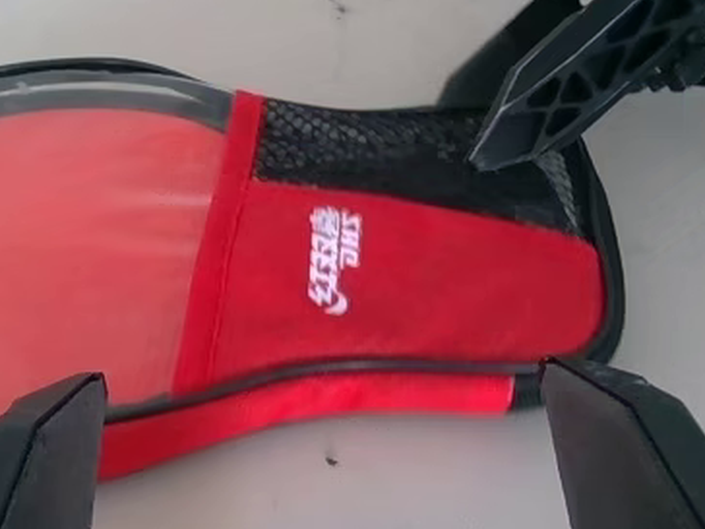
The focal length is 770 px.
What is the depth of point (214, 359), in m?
0.233
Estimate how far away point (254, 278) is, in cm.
24.4
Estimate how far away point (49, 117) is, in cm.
31.4
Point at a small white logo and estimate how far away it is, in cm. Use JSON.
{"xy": [334, 229], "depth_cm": 25.2}
